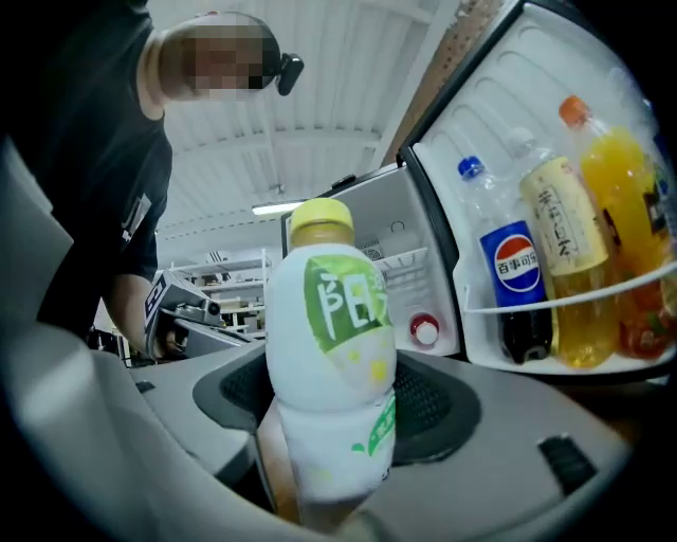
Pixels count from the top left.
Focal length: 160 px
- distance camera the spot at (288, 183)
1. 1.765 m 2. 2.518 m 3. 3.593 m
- 2
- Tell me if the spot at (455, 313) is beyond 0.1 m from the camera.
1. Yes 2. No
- 1
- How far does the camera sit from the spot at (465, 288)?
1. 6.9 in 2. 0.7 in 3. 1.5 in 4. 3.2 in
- 1
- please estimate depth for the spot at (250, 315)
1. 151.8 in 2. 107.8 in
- 2
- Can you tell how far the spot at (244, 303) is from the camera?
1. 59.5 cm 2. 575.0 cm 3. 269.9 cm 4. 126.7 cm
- 3
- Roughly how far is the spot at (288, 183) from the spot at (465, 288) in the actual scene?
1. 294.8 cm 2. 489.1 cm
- 1
